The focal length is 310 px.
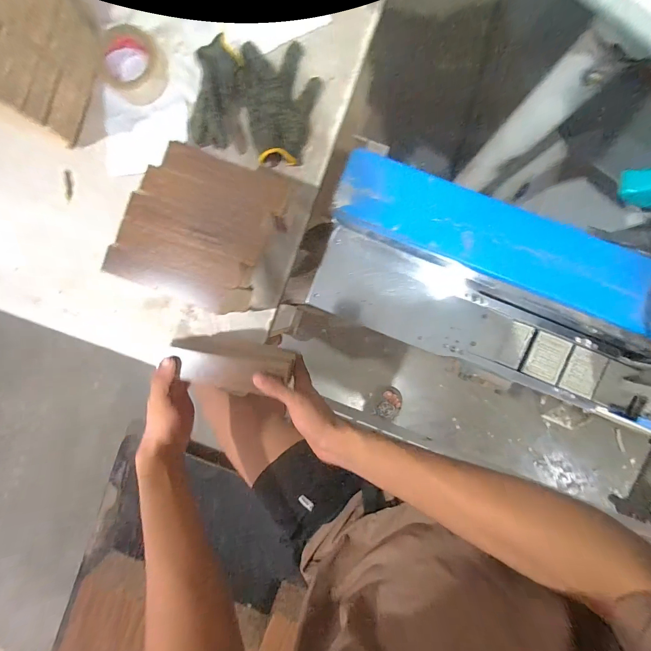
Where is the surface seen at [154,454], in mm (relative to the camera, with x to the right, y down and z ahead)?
(-224, 169, 408)

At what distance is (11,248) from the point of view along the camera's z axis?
0.62m

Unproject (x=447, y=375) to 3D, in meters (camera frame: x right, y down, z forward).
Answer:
(0.559, 0.227, 1.435)

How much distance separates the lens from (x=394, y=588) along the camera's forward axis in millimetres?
345

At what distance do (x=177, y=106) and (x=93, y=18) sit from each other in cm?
21.4

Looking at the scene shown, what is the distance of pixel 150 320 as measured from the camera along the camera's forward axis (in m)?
0.61

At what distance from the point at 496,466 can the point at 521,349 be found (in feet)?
3.93

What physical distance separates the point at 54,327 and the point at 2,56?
1.352 ft

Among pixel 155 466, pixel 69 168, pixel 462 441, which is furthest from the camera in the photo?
pixel 462 441

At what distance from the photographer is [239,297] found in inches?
20.37

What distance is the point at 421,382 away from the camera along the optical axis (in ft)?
4.75

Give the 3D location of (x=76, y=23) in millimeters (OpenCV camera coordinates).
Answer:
(-383, -466, 482)

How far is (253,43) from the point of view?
21.32 inches

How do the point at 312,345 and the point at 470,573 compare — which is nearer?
the point at 470,573

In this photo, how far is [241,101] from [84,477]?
7.511 ft

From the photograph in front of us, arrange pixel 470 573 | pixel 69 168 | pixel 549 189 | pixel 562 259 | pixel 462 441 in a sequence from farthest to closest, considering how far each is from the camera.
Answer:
pixel 462 441
pixel 549 189
pixel 69 168
pixel 562 259
pixel 470 573

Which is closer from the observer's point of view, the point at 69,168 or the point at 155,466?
the point at 155,466

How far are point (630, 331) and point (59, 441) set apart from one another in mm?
2439

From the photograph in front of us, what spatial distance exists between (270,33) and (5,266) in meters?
0.66

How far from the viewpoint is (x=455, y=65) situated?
1.19 metres

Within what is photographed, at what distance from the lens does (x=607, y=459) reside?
1465mm

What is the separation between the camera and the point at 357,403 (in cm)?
142.5

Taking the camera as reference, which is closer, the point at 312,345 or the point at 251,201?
the point at 251,201
